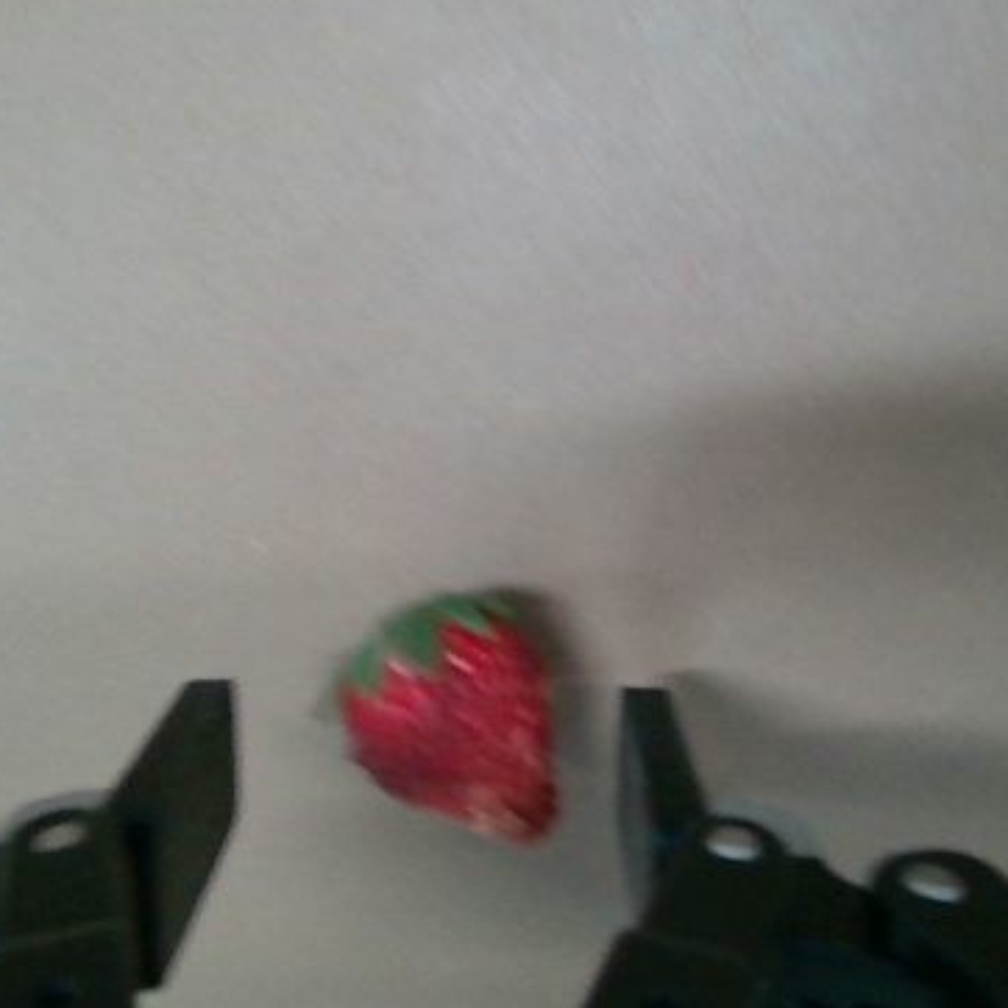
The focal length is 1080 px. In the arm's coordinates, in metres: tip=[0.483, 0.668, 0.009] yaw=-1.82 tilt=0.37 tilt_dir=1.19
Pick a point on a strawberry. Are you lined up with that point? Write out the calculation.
Strawberry: at (444, 705)
Going straight down, the gripper lands at: (441, 729)
Offset right in the picture ≈ 0.000 m
Offset up in the picture ≈ 0.003 m
Picture right, in the arm's axes = (cos(yaw), sin(yaw)) = (cos(-1.82), sin(-1.82)) = (-0.247, -0.969)
Picture up, in the arm's axes = (-sin(yaw), cos(yaw)) = (0.969, -0.247)
Move = offset right × picture right + offset up × picture up = 0.000 × (-0.247, -0.969) + 0.003 × (0.969, -0.247) = (0.003, -0.001) m
New position = tip + move = (0.483, 0.668) + (0.003, -0.001) = (0.486, 0.667) m
Distance to move = √(0.003² + (-0.001)²) = 0.003 m
Lined up (within 0.02 m)? 0.003 < 0.02, so yes
